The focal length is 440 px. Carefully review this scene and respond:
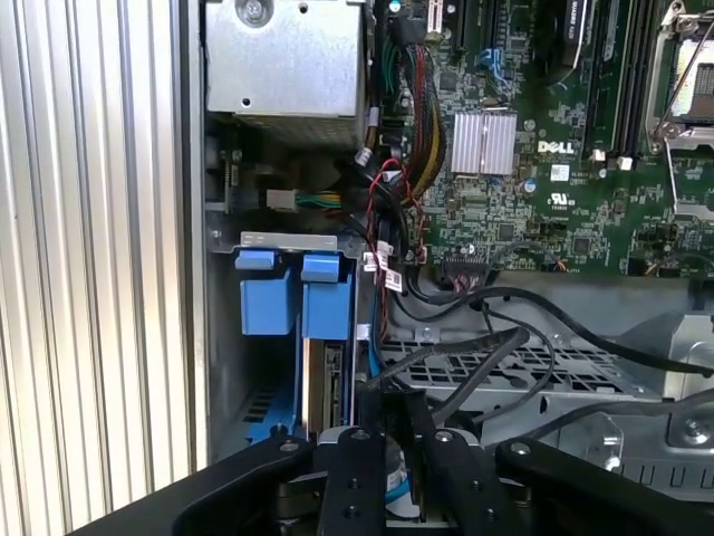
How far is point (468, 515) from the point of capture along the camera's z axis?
0.078 meters

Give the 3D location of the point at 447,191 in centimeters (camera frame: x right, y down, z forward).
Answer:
(6.8, -6.1, 32.7)

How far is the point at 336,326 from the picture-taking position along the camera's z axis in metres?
0.204

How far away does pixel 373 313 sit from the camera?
274 mm

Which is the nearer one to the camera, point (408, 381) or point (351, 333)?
point (351, 333)

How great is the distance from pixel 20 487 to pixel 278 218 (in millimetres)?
361

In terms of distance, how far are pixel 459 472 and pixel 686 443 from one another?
26.4cm

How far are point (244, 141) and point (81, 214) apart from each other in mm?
217

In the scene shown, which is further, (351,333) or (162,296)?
(162,296)

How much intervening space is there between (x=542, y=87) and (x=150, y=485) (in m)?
0.458

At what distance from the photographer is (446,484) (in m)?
0.089

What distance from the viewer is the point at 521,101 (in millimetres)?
317

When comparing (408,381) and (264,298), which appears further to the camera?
(408,381)

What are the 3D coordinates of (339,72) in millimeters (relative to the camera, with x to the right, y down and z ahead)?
(-7, -82, 180)

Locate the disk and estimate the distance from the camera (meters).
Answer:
[331, 389], 0.214 meters

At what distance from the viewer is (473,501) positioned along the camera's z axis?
3.25 inches

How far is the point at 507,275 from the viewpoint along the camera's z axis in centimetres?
34.8

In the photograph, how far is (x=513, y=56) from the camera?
31.1cm
